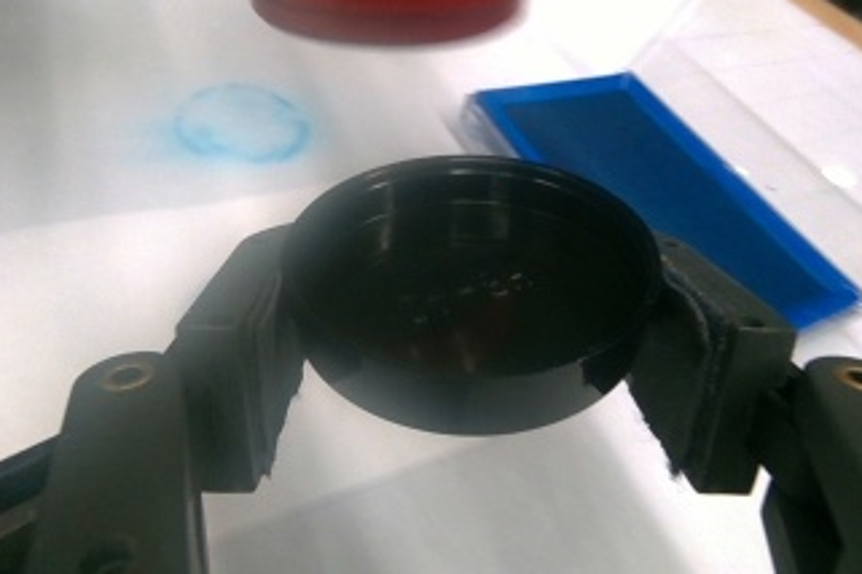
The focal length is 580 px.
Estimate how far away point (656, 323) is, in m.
0.091
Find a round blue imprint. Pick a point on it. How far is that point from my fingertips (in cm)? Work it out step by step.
Where the fingertips would meet: pixel (455, 296), depth ~ 11.2 cm
Round blue imprint: pixel (237, 124), depth ~ 21.8 cm
Forward = object depth - fingertip depth = 21.8 - 11.2 = 10.6 cm
Right of the fingertips ~ -7.3 cm
Down from the fingertips ~ -5.7 cm
Total distance = sqrt(forward**2 + right**2 + down**2) = sqrt(10.6**2 + (-7.3)**2 + (-5.7)**2) = 14.1 cm
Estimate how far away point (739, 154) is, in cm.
26.7
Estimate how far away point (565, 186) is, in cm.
12.1
